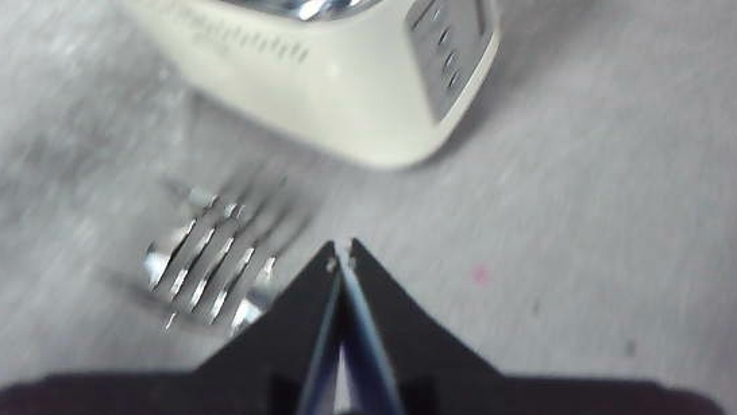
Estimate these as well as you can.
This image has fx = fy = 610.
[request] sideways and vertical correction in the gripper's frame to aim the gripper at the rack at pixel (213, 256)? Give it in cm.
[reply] left by 9.4, then down by 16.7
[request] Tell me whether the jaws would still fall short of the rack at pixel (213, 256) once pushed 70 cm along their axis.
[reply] no
